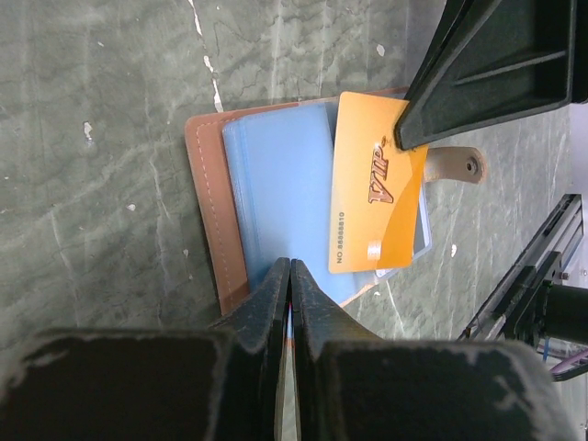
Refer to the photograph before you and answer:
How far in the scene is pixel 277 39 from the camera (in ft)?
0.51

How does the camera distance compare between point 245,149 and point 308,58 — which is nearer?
point 245,149

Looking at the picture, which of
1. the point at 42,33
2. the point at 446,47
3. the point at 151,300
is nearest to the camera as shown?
the point at 42,33

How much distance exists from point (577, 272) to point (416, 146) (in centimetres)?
60.5

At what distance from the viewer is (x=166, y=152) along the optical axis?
12.5 centimetres

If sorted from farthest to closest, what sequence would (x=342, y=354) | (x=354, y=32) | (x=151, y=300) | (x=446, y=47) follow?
(x=354, y=32)
(x=446, y=47)
(x=151, y=300)
(x=342, y=354)

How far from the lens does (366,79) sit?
198 mm

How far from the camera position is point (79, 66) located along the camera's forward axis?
10.6 centimetres

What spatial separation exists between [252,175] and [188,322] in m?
0.06

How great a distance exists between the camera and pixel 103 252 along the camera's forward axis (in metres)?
0.11

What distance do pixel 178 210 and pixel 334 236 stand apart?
75 millimetres

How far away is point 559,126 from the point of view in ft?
1.63

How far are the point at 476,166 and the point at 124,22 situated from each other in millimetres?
182

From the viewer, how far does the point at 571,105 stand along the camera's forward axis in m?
0.54

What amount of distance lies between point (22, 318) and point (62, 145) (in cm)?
5.0

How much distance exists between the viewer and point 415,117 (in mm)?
170

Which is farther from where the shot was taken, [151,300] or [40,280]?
[151,300]

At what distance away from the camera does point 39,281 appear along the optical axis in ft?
0.33

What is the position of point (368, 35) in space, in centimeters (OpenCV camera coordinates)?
(4.2, -10.4, 19.8)

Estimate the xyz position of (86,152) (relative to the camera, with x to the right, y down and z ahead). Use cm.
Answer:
(-6.2, -2.1, 10.8)

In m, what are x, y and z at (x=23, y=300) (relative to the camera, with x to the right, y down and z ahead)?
(-0.075, 0.022, 0.099)

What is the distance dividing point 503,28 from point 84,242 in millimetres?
192

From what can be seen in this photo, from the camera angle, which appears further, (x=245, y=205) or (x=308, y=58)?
(x=308, y=58)
